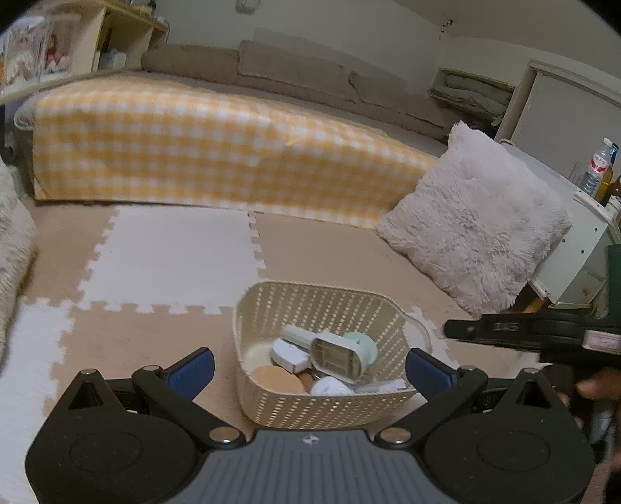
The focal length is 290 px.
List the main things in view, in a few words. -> Basket, floor mats, checked cloth, fluffy pillow, bottles, gripper
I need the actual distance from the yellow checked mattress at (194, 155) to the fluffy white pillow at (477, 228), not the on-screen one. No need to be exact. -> The actual distance between the yellow checked mattress at (194, 155) and the fluffy white pillow at (477, 228) is close to 58 cm.
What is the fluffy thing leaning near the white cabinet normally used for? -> It is a pillow, normally used for resting against or for comfort.
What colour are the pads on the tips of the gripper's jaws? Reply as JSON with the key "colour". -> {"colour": "blue"}
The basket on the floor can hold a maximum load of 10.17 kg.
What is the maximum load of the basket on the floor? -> The basket's maximum load is 10.17 kg.
